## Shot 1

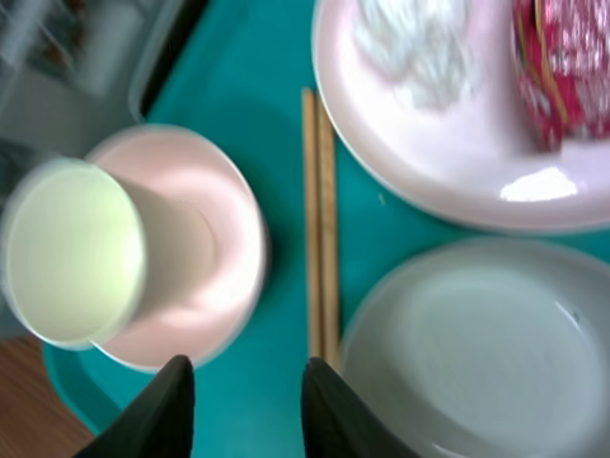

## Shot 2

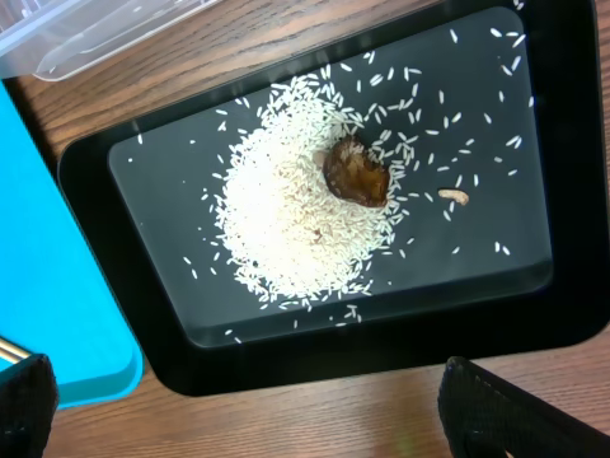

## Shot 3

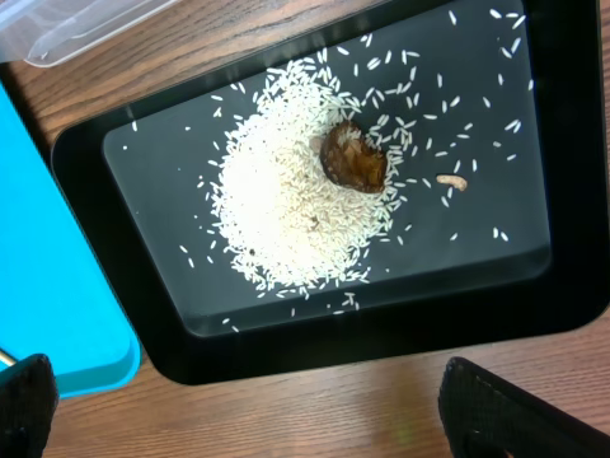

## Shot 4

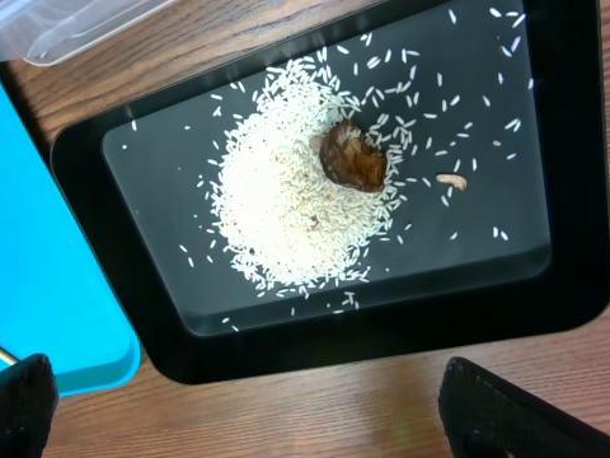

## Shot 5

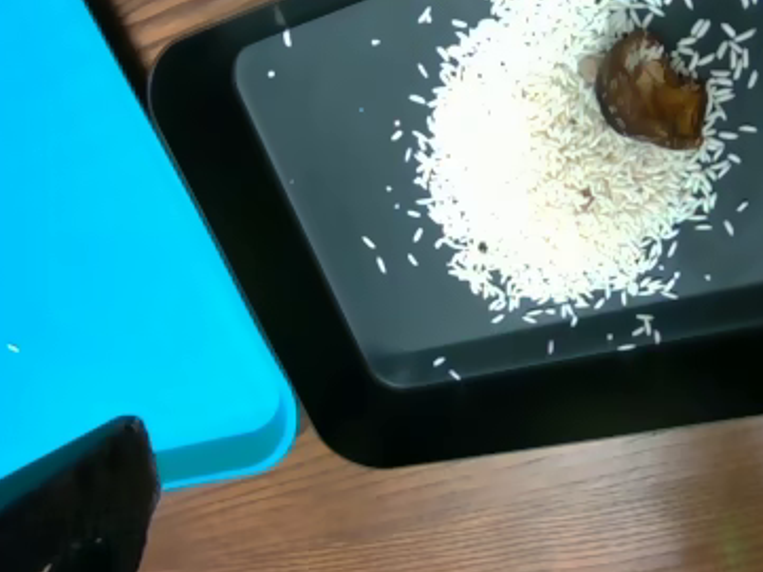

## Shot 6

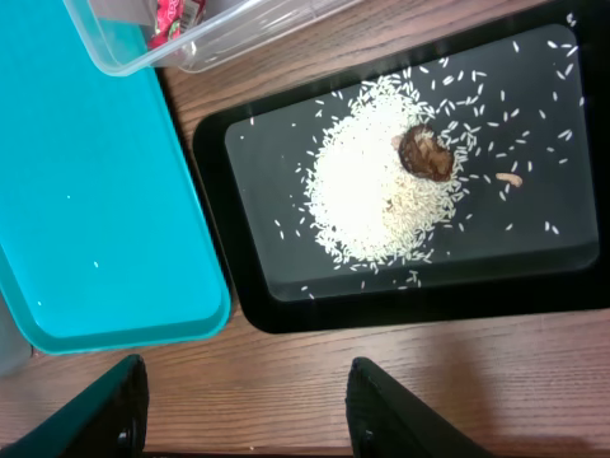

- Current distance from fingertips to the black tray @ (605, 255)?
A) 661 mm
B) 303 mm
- B
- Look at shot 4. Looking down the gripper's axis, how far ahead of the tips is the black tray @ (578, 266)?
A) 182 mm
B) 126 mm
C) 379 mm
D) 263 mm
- B
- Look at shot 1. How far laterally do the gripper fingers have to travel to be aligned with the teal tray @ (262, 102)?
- Right by 9 mm.
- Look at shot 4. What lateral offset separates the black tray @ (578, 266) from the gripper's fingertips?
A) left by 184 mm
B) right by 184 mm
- B
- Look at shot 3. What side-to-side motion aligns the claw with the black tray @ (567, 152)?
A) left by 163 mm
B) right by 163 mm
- B
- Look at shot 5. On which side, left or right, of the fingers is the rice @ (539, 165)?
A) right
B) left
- A
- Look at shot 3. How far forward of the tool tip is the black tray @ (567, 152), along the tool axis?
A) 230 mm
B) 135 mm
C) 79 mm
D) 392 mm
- B
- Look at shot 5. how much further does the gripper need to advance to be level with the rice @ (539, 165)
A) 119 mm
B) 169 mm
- B
